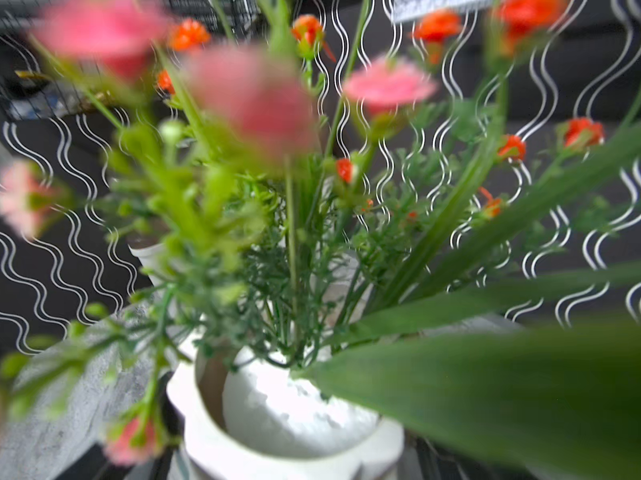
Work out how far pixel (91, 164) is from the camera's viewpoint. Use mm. 382mm or so.
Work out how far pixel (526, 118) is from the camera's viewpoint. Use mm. 300mm or so.
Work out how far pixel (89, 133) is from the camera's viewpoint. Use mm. 368mm or so.
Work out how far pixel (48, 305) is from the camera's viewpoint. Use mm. 384mm or so.
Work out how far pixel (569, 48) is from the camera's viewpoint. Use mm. 262mm or so.
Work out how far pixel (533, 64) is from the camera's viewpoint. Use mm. 281mm or so.
